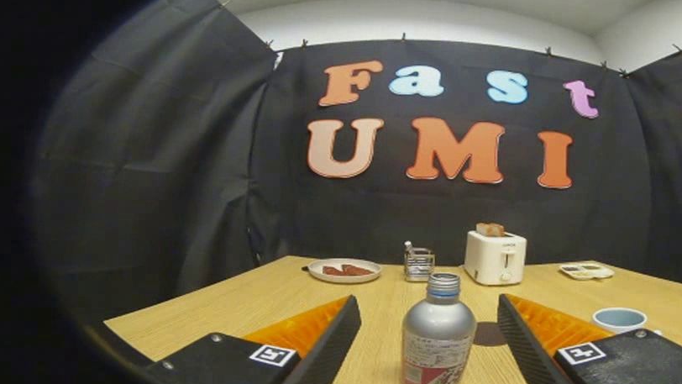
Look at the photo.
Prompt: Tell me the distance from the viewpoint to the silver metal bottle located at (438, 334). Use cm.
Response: Around 18.6 centimeters.

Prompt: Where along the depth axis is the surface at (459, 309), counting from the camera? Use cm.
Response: Around 19.5 centimeters.

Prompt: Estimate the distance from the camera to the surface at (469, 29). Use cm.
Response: Around 122.8 centimeters.

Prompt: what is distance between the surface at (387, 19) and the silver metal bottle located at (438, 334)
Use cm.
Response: Around 176.6 centimeters.

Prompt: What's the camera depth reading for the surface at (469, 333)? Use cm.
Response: Around 18.7 centimeters.

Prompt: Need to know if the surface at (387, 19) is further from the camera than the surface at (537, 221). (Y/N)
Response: Y.

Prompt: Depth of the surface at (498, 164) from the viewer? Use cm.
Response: Around 74.8 centimeters.

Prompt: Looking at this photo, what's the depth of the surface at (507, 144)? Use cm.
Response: Around 74.2 centimeters.

